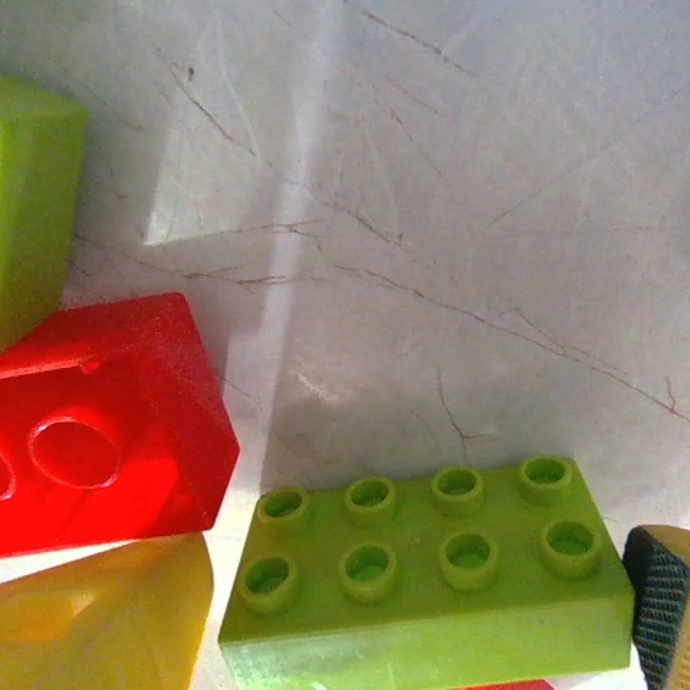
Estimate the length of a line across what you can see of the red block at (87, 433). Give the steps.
Real size ≈ 3.6 cm
Edge pixels: (71, 309), (102, 542)
Size in the image = √((102 - 71)² + (542 - 309)²) = 235 px
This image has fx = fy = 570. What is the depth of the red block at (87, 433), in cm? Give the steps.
Depth = focal length × real size / size in the image = 570 × 3.6 / 235 = 8.7 cm
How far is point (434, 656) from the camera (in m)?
0.087
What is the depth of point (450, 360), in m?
0.099
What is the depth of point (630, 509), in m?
0.118
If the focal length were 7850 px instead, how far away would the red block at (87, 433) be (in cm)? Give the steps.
Depth = focal length × real size / size in the image = 7850 × 3.6 / 235 = 120.3 cm
